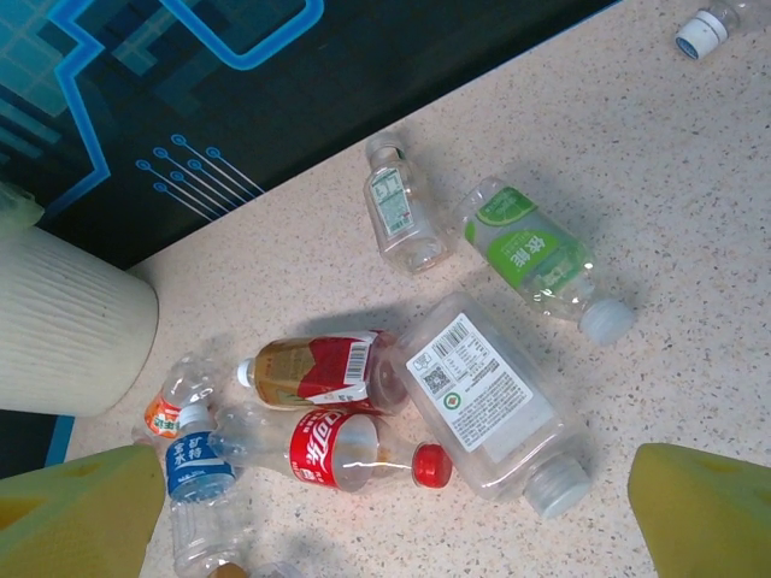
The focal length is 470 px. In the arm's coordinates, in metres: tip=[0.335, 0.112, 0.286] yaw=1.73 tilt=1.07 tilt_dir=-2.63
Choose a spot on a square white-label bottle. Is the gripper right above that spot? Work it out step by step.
Square white-label bottle: pixel (488, 399)
Spot straight below the gripper: (622, 524)
Offset right in the picture ~ -0.060 m
Offset up in the picture ~ 0.079 m
Picture right, in the arm's axes = (cos(yaw), sin(yaw)) = (cos(1.73), sin(1.73)) = (-0.159, 0.987)
Picture up, in the arm's axes = (-sin(yaw), cos(yaw)) = (-0.987, -0.159)
Move = offset right * picture right + offset up * picture up = -0.060 * (-0.159, 0.987) + 0.079 * (-0.987, -0.159) = (-0.068, -0.072) m
Goal = tip + move = (0.335, 0.112) + (-0.068, -0.072) = (0.267, 0.040) m
Distance to move = sqrt((-0.068)**2 + (-0.072)**2) = 0.099 m
Lined up (within 0.02 m)? 0.099 >= 0.02, so no
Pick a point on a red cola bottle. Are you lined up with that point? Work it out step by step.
Red cola bottle: pixel (343, 447)
Spot straight below the gripper: (622, 524)
Offset right in the picture ~ -0.178 m
Offset up in the picture ~ 0.058 m
Picture right, in the arm's axes = (cos(yaw), sin(yaw)) = (cos(1.73), sin(1.73)) = (-0.159, 0.987)
Picture up, in the arm's axes = (-sin(yaw), cos(yaw)) = (-0.987, -0.159)
Move = offset right * picture right + offset up * picture up = -0.178 * (-0.159, 0.987) + 0.058 * (-0.987, -0.159) = (-0.029, -0.185) m
Goal = tip + move = (0.335, 0.112) + (-0.029, -0.185) = (0.306, -0.073) m
Distance to move = sqrt((-0.029)**2 + (-0.185)**2) = 0.187 m
Lined up (within 0.02 m)? 0.187 >= 0.02, so no
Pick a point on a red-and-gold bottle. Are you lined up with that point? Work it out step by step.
Red-and-gold bottle: pixel (319, 372)
Spot straight below the gripper: (622, 524)
Offset right in the picture ~ -0.198 m
Offset up in the picture ~ 0.119 m
Picture right, in the arm's axes = (cos(yaw), sin(yaw)) = (cos(1.73), sin(1.73)) = (-0.159, 0.987)
Picture up, in the arm's axes = (-sin(yaw), cos(yaw)) = (-0.987, -0.159)
Move = offset right * picture right + offset up * picture up = -0.198 * (-0.159, 0.987) + 0.119 * (-0.987, -0.159) = (-0.086, -0.214) m
Goal = tip + move = (0.335, 0.112) + (-0.086, -0.214) = (0.249, -0.102) m
Distance to move = sqrt((-0.086)**2 + (-0.214)**2) = 0.231 m
Lined up (within 0.02 m)? 0.231 >= 0.02, so no
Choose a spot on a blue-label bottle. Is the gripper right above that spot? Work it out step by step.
Blue-label bottle: pixel (199, 471)
Spot straight below the gripper: (622, 524)
Offset right in the picture ~ -0.351 m
Offset up in the picture ~ 0.054 m
Picture right, in the arm's axes = (cos(yaw), sin(yaw)) = (cos(1.73), sin(1.73)) = (-0.159, 0.987)
Picture up, in the arm's axes = (-sin(yaw), cos(yaw)) = (-0.987, -0.159)
Move = offset right * picture right + offset up * picture up = -0.351 * (-0.159, 0.987) + 0.054 * (-0.987, -0.159) = (0.003, -0.355) m
Goal = tip + move = (0.335, 0.112) + (0.003, -0.355) = (0.338, -0.243) m
Distance to move = sqrt(0.003**2 + (-0.355)**2) = 0.355 m
Lined up (within 0.02 m)? 0.355 >= 0.02, so no
